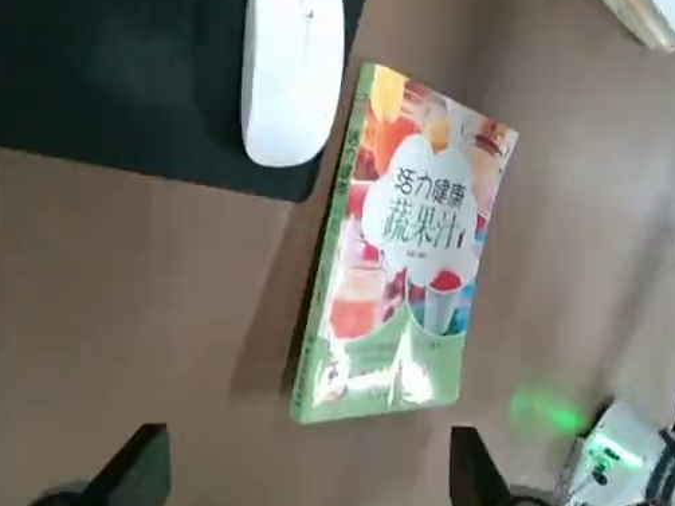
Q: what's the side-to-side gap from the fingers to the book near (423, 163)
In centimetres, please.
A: right: 6.5 centimetres
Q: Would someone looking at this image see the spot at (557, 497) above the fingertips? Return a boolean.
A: false
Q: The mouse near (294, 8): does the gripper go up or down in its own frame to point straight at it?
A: up
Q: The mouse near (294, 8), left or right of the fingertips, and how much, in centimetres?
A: left: 1.7 centimetres
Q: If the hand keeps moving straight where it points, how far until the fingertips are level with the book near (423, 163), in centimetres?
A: 24.1 centimetres
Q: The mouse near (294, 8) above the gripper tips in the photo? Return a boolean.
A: true
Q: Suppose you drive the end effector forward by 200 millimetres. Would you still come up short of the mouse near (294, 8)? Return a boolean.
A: false
